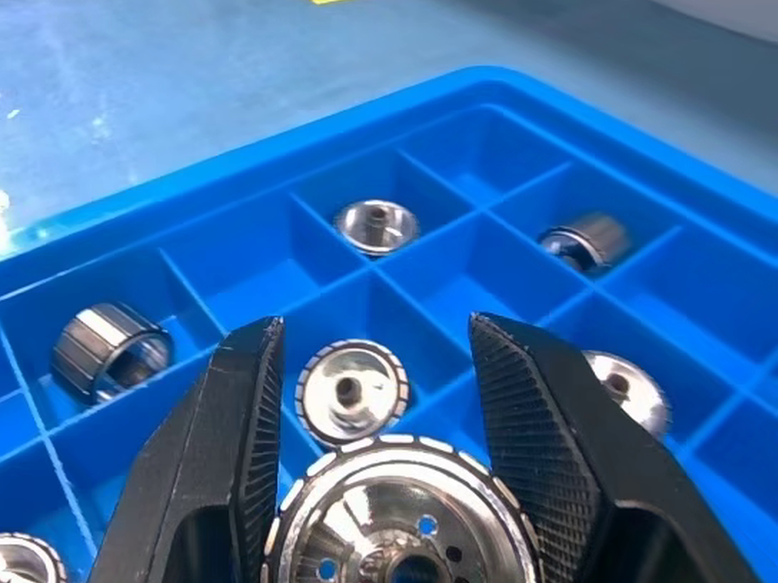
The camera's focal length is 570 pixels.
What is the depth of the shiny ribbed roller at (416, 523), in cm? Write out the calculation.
Real size ≈ 3.2 cm
Endpoints: (276, 523), (529, 523)
Size in the image = 529 - 276 = 253 px
Distance from the camera = focal length * real size / size in the image = 570 * 3.2 / 253 = 7.2 cm
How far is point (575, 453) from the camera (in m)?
0.07
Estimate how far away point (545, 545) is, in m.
0.07
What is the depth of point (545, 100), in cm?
23.9
